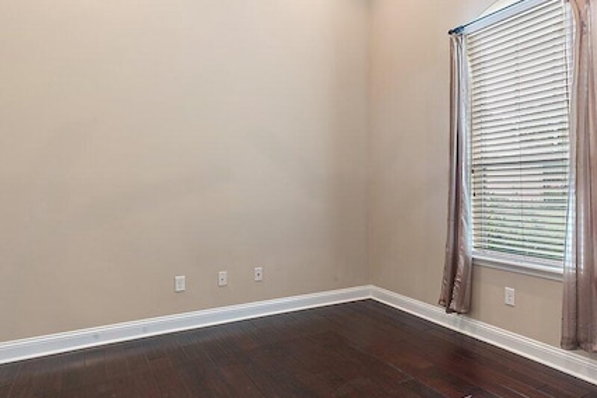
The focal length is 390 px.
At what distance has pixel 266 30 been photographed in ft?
11.7

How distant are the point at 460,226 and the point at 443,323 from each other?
33.6 inches

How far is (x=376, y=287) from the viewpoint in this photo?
13.4ft

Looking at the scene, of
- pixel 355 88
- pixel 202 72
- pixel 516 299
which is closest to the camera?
pixel 516 299

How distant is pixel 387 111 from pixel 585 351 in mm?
2536

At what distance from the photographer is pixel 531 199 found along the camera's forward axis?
262 cm

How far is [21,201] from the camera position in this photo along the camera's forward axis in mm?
2782

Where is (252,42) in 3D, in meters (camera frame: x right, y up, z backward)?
(-0.40, 1.40, -3.51)

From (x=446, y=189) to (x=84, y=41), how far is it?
303 cm

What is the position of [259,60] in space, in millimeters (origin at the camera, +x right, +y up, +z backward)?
(-337, 1254, -3542)

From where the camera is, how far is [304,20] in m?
3.75

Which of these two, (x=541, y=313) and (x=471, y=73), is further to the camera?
(x=471, y=73)

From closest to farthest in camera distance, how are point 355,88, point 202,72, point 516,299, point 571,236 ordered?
point 571,236, point 516,299, point 202,72, point 355,88

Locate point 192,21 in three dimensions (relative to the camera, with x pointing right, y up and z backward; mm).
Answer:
(-869, 1478, -3275)

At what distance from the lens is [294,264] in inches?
148

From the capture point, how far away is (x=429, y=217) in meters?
3.42

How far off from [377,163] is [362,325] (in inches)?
64.5

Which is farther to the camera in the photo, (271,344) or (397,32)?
(397,32)

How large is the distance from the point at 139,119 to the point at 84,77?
46cm

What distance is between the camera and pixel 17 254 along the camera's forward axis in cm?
278

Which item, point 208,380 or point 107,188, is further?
point 107,188

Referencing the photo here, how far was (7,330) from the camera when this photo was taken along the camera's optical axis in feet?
9.06

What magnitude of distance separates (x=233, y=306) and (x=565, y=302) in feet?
8.20
